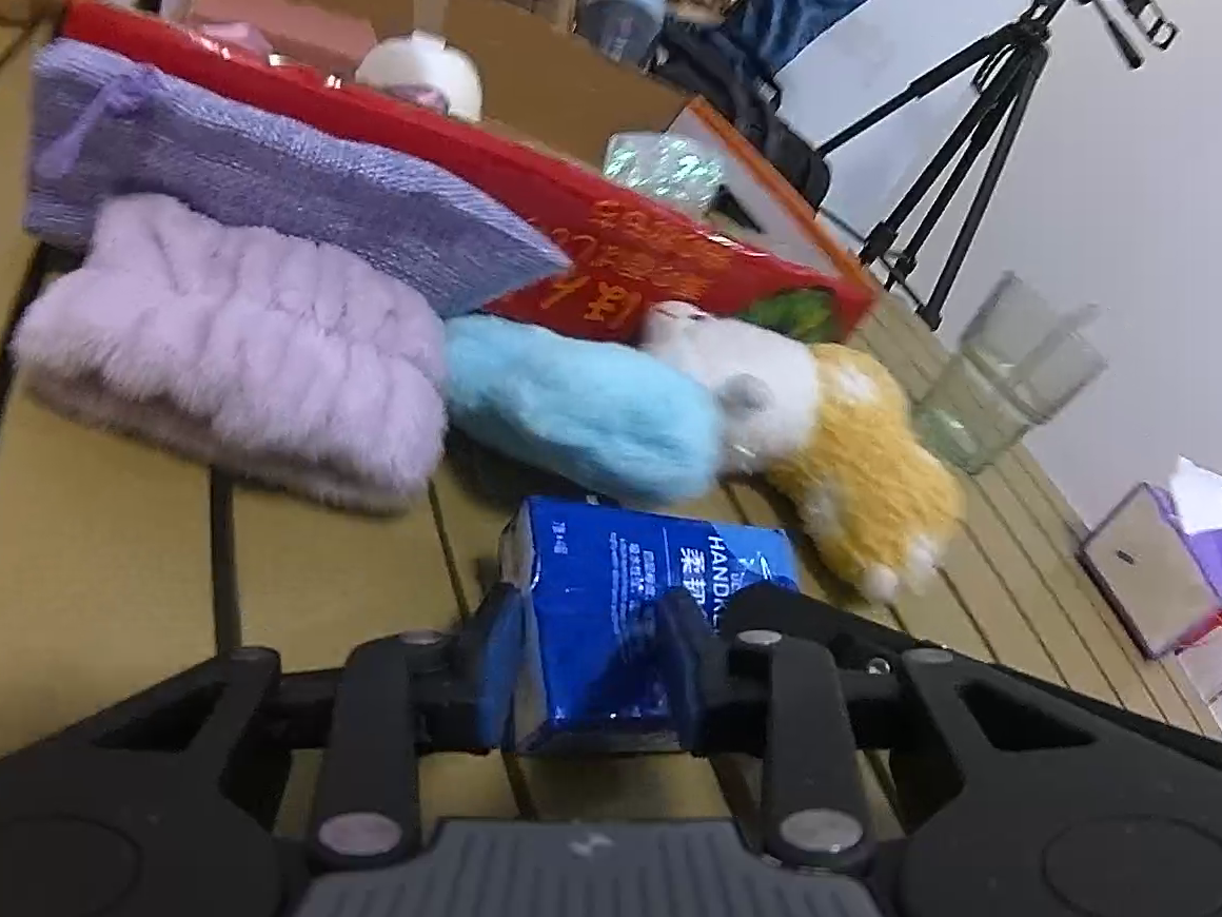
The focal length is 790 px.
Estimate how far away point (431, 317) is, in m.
0.189
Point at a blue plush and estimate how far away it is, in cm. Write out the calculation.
Location: (610, 418)
Edge pixels: (564, 476), (594, 342)
Apparent size = √((594 - 564)² + (476 - 342)²) = 137 px
Real size ≈ 3.5 cm
Depth = focal length × real size / apparent size = 790 × 3.5 / 137 = 20.2 cm
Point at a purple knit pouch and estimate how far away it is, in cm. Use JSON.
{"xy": [118, 128], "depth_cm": 14.6}
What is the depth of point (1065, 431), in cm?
186.5
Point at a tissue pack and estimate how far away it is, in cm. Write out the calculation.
Location: (587, 566)
Edge pixels: (648, 513), (648, 748)
Apparent size = 748 - 513 = 235 px
Real size ≈ 5.3 cm
Depth = focal length × real size / apparent size = 790 × 5.3 / 235 = 17.8 cm
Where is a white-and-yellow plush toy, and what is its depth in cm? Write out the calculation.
Location: (814, 418)
Edge pixels: (674, 302), (943, 546)
Apparent size = √((943 - 674)² + (546 - 302)²) = 363 px
Real size ≈ 12.9 cm
Depth = focal length × real size / apparent size = 790 × 12.9 / 363 = 28.1 cm
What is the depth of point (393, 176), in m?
0.173
